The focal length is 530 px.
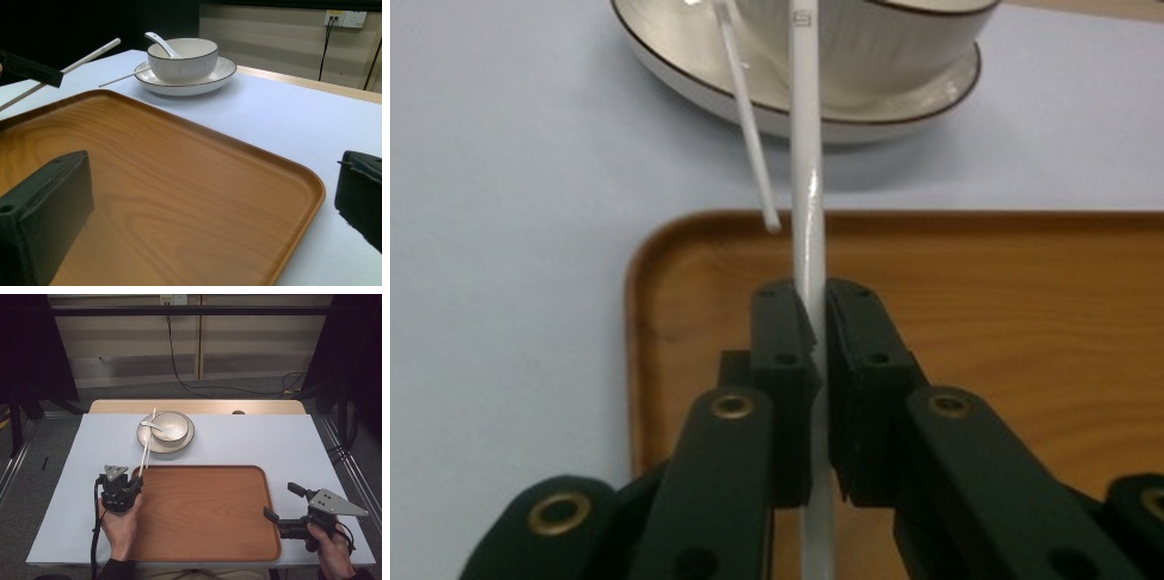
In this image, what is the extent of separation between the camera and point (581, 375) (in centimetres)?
15.2

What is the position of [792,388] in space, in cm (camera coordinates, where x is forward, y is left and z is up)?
(7.5, -0.2, -1.4)

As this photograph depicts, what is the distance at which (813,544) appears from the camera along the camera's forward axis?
8.6 cm

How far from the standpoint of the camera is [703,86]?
0.20m

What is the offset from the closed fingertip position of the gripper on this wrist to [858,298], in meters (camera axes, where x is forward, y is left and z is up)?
(-0.024, -0.008, 0.006)

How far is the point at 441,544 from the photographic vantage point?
12.1 centimetres

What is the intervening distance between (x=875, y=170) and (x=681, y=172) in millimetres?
89

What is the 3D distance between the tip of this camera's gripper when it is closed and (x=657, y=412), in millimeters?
57

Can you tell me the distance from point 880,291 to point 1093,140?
0.19 meters

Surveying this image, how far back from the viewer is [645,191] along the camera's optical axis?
0.20 metres

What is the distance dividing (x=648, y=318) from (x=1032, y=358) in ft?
0.44

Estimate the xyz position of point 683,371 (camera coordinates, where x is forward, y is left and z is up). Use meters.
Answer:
(0.156, 0.028, -0.024)

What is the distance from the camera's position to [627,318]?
153 mm

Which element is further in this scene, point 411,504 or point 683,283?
point 683,283

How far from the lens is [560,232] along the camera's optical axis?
0.18m

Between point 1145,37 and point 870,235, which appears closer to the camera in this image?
point 870,235

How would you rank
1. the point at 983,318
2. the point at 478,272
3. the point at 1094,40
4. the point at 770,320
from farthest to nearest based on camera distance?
the point at 1094,40 → the point at 983,318 → the point at 478,272 → the point at 770,320

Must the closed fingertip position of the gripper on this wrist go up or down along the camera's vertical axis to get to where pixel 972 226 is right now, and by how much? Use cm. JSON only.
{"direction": "up", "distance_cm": 3.3}

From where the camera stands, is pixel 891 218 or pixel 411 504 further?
pixel 891 218

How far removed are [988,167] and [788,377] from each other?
225 millimetres

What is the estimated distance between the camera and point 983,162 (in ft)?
0.86

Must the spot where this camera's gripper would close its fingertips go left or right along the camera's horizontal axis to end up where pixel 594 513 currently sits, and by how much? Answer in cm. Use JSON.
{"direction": "left", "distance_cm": 2.5}

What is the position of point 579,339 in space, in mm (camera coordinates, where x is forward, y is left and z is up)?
(159, 60, -15)

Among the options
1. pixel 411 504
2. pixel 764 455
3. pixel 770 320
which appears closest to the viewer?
pixel 764 455

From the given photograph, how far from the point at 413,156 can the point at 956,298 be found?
20.9 centimetres

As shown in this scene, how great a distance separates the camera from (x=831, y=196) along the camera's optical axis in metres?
0.22
